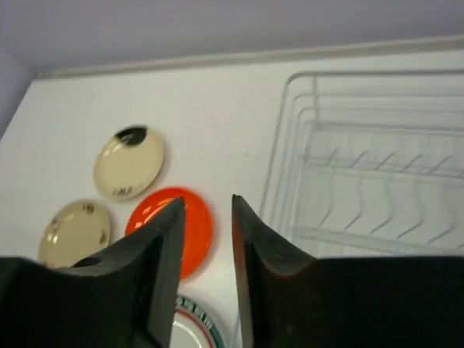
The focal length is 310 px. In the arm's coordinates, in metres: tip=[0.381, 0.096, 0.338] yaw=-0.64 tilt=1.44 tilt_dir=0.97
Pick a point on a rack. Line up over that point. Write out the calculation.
Rack: pixel (374, 168)
Spot straight below the gripper: (294, 297)
Offset right in the image ~ 0.137 m
Offset up in the image ~ 0.162 m
Image right, in the arm's axes = (cos(yaw), sin(yaw)) = (cos(-0.64), sin(-0.64)) = (0.802, -0.597)
Image up, in the arm's axes = (-sin(yaw), cos(yaw)) = (0.597, 0.802)
Move = offset right * image right + offset up * image up = 0.137 * (0.802, -0.597) + 0.162 * (0.597, 0.802) = (0.207, 0.048) m
New position = tip + move = (0.381, 0.096) + (0.207, 0.048) = (0.588, 0.144) m
Length of the move = sqrt(0.207**2 + 0.048**2) = 0.212 m
Lined up already (within 0.02 m)? 0.212 >= 0.02, so no
